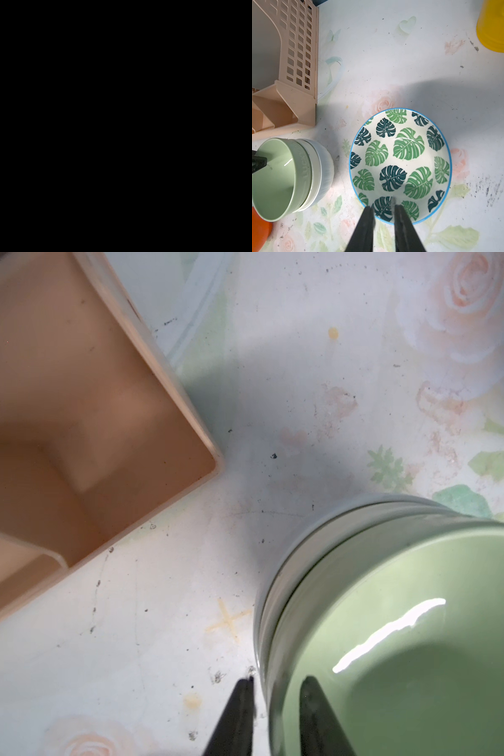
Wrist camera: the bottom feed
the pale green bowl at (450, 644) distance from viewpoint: 12.6 cm
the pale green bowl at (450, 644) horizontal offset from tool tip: 7.6 cm right
